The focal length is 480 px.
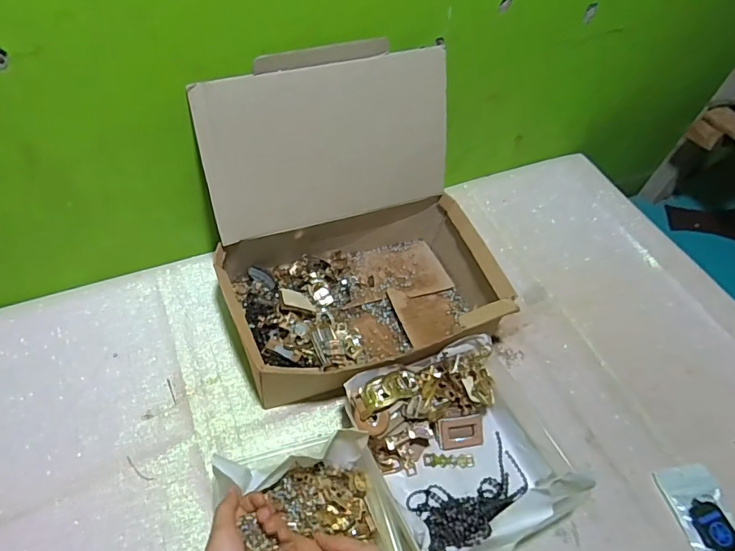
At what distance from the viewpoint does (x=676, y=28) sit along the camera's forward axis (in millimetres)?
813

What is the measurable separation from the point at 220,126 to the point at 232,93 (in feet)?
0.127

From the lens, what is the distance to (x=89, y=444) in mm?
525

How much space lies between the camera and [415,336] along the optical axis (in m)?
0.643

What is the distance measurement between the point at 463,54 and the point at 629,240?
1.295ft

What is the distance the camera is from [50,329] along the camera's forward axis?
1.955ft

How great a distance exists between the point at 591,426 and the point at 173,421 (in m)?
0.513

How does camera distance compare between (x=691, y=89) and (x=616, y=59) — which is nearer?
(x=616, y=59)

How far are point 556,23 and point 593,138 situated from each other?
31.8 cm

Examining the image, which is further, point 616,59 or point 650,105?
point 650,105

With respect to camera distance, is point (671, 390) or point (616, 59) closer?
point (671, 390)

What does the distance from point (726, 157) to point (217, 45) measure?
108.2 cm

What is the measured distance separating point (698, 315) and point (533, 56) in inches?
17.06

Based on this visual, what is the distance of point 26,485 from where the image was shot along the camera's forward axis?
1.602 feet

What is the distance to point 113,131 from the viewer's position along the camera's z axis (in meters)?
0.488

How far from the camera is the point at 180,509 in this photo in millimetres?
502

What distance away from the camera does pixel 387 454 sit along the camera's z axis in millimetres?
562

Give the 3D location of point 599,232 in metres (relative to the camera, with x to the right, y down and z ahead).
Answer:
(0.363, -0.068, 0.809)

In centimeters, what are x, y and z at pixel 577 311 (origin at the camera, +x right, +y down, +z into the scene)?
(29.2, 5.2, 71.6)

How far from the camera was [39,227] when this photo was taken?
54.2 centimetres

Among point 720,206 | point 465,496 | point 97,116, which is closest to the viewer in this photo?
point 97,116

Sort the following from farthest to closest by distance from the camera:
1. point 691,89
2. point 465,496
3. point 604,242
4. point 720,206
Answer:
1. point 720,206
2. point 691,89
3. point 604,242
4. point 465,496

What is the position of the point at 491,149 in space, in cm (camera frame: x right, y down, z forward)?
(20.3, -21.2, 83.4)
